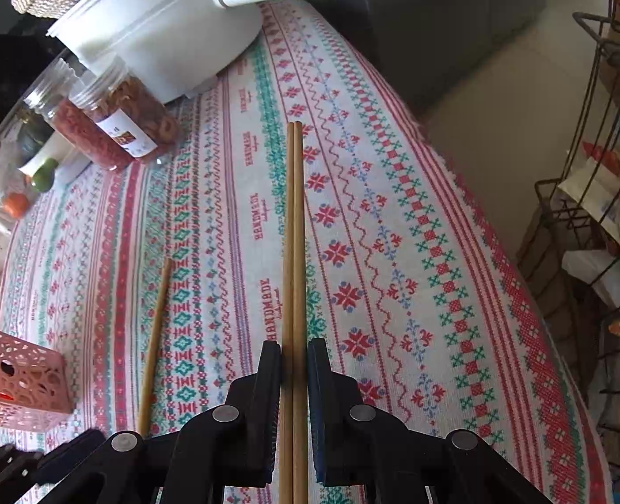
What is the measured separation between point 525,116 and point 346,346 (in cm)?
69.6

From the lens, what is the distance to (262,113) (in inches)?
11.16

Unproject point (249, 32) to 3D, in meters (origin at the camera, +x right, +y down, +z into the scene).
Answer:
(-0.068, -0.261, 0.315)

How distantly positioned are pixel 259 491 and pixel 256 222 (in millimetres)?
181

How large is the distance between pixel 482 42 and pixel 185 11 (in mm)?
674

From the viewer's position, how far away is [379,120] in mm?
238

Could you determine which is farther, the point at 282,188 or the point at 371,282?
the point at 282,188

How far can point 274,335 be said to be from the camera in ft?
0.626

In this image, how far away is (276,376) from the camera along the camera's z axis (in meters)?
0.095

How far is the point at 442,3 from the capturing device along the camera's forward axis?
416 millimetres

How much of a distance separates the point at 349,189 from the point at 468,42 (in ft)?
1.998

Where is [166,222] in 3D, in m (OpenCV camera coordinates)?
(-0.125, -0.026, 0.265)

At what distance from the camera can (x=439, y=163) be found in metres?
0.206

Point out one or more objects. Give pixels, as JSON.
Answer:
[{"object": "pink basket", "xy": [15, 377]}]

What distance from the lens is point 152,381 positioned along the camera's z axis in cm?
20.1

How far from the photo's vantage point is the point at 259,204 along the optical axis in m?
0.238

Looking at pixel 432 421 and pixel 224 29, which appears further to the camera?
pixel 224 29

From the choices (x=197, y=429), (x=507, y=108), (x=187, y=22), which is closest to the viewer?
(x=197, y=429)
